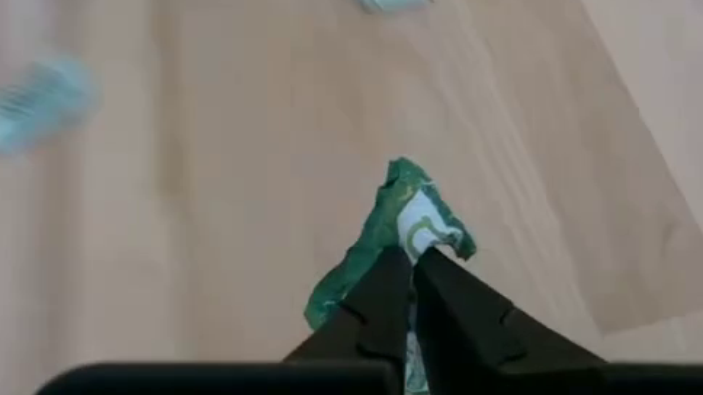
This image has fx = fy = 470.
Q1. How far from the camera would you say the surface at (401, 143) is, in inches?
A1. About 7.5 inches.

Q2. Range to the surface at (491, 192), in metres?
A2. About 0.179 metres.

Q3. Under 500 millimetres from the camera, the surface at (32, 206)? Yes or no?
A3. Yes.

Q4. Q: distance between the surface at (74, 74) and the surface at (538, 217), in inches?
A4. About 8.5 inches.

